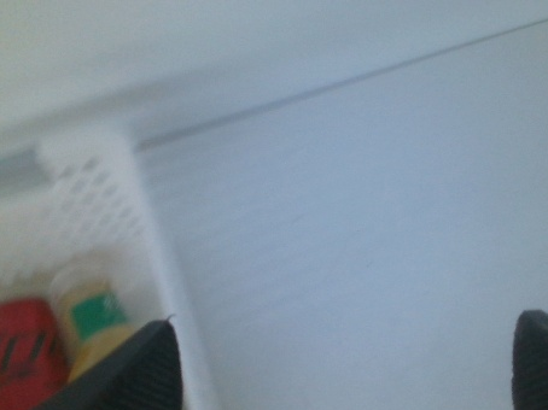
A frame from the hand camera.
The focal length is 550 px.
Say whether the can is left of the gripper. Yes.
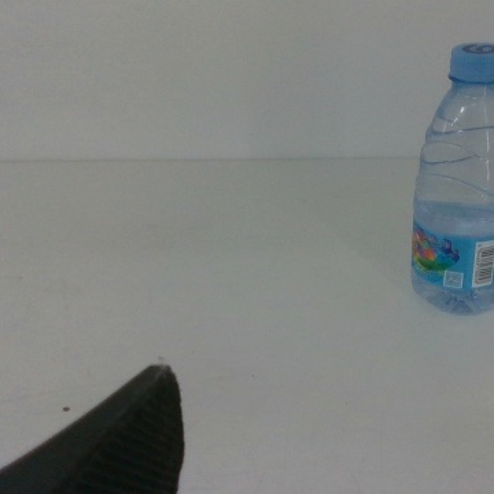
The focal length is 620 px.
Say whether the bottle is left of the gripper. No.
